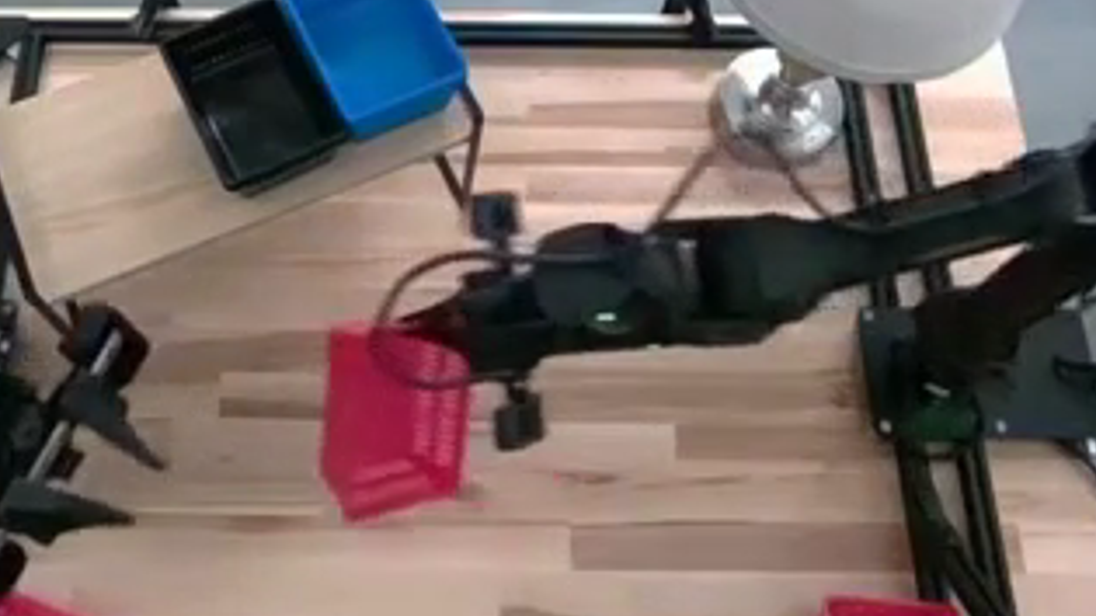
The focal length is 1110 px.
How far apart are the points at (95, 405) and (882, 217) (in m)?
0.496
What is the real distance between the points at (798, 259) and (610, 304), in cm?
13.0
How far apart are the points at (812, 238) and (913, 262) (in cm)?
6.0
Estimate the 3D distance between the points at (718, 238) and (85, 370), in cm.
40.6
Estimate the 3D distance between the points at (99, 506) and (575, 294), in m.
0.307
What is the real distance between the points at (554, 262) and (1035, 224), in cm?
27.9
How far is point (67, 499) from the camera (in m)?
0.652
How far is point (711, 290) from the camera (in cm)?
70.6
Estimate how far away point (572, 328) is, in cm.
74.3
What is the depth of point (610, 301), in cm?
65.4
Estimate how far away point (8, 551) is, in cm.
68.8
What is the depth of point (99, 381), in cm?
69.4
